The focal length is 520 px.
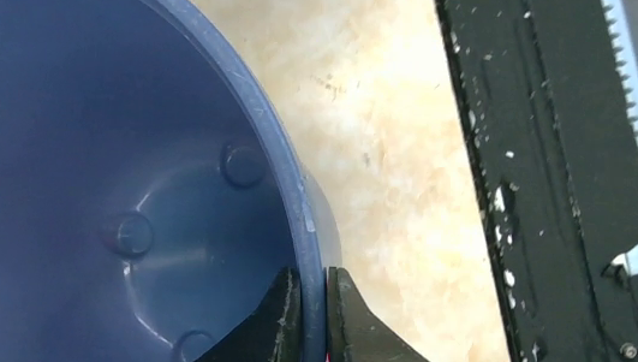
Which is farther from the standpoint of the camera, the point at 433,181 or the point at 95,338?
the point at 433,181

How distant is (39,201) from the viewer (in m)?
0.274

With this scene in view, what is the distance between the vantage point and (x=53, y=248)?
0.284 m

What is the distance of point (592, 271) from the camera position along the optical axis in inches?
15.08

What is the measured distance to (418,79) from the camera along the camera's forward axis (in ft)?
1.378

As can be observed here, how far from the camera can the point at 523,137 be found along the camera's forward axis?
0.403 metres

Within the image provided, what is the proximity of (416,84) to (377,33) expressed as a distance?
53 millimetres

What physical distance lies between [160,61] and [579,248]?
330mm

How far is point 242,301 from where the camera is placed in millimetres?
284

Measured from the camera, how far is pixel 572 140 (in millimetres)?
395

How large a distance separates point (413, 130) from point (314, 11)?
5.05 inches

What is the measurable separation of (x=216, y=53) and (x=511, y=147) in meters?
0.313

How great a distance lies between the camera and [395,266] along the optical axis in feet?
1.333

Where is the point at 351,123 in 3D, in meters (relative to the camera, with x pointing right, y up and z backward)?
(0.026, 0.046, -0.423)

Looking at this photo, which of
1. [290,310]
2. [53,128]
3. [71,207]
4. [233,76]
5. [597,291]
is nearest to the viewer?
[290,310]

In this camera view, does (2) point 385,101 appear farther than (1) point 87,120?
Yes

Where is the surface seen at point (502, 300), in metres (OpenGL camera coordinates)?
(0.143, -0.093, -0.398)

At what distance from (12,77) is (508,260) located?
13.47 inches

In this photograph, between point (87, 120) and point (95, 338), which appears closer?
point (87, 120)

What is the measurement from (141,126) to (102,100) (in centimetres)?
2.2

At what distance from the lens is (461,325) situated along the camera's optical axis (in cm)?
39.6

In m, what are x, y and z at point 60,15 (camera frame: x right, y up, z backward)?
(-0.097, 0.062, -0.196)

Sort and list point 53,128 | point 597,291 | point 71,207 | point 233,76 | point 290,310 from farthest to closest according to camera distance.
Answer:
point 597,291, point 71,207, point 53,128, point 233,76, point 290,310
